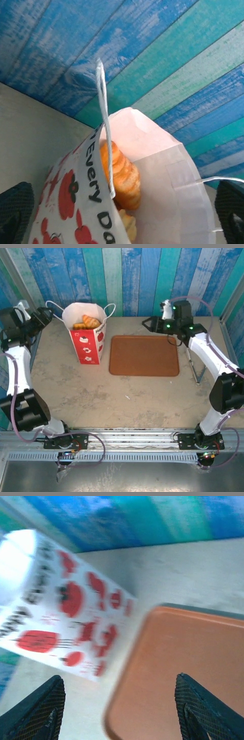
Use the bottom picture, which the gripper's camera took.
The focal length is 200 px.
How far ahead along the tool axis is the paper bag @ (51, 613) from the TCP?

18.0 cm

